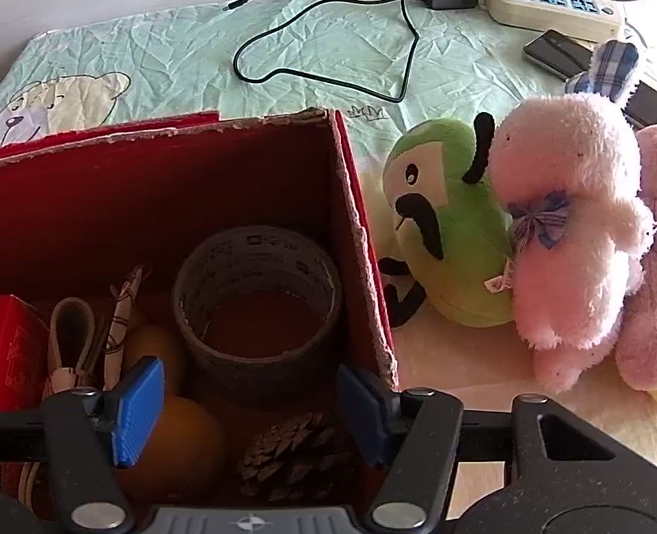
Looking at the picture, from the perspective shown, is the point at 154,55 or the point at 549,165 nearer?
the point at 549,165

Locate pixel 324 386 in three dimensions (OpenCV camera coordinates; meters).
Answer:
(-0.001, 0.060, 0.256)

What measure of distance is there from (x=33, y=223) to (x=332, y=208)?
0.16 meters

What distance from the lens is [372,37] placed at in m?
0.48

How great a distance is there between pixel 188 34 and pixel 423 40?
0.25 m

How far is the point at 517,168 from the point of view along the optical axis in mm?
222

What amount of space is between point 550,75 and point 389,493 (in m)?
0.49

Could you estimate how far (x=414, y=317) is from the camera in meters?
0.30

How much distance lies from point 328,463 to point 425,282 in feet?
0.36

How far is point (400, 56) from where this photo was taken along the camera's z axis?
0.46m

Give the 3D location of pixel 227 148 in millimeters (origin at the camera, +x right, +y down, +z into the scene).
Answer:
(-44, -52, 221)

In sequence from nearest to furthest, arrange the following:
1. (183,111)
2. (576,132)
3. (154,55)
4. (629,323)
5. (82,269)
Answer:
(576,132) → (629,323) → (82,269) → (183,111) → (154,55)

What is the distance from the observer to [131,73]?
458 millimetres

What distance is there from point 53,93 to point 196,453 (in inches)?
16.30

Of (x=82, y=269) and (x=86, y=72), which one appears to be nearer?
(x=82, y=269)

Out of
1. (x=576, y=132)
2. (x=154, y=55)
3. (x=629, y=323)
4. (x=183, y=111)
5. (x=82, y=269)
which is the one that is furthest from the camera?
(x=154, y=55)

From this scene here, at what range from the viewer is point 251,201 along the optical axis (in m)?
0.25

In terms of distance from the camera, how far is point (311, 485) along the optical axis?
0.20m

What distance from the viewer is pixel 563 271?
0.670 ft

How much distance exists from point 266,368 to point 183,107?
286 millimetres

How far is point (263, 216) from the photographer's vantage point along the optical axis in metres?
0.26

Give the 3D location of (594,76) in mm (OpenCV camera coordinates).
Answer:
(147, -99, 238)

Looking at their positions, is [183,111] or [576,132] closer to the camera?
[576,132]
